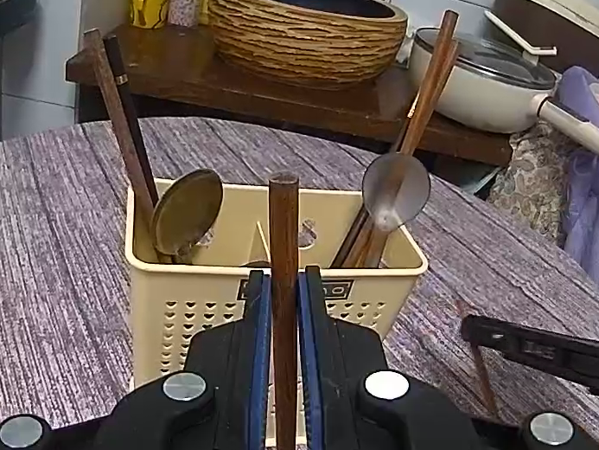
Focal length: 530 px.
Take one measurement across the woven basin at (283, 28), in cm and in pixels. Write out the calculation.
Real size ≈ 33.4 cm
Edges: (209, 16), (397, 49)
Size in the image = √((397 - 209)² + (49 - 16)²) = 191 px
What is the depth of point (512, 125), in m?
0.855
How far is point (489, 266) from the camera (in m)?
0.524
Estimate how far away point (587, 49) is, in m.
0.985
